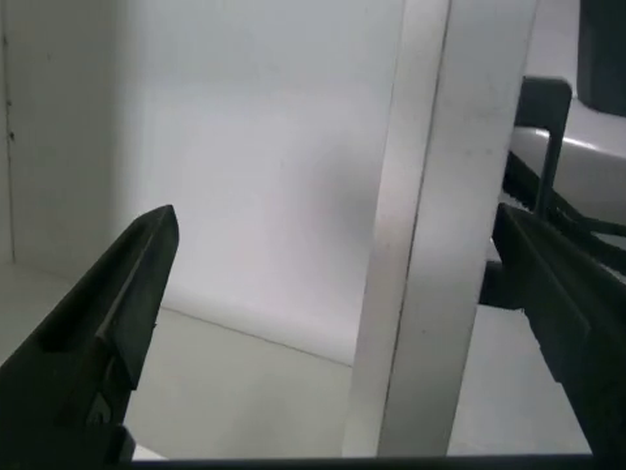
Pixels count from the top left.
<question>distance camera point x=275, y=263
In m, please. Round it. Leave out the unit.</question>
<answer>0.31</answer>
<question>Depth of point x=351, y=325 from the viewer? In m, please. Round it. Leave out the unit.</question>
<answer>0.29</answer>
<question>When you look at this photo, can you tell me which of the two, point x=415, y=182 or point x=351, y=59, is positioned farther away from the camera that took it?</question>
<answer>point x=351, y=59</answer>
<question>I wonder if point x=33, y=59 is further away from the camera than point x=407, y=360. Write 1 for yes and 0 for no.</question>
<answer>1</answer>
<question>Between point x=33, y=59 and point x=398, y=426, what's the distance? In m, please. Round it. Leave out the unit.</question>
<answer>0.41</answer>
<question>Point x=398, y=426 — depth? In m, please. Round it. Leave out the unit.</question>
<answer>0.12</answer>
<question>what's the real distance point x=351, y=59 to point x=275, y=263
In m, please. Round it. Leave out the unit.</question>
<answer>0.15</answer>
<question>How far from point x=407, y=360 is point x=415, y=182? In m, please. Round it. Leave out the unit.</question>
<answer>0.05</answer>
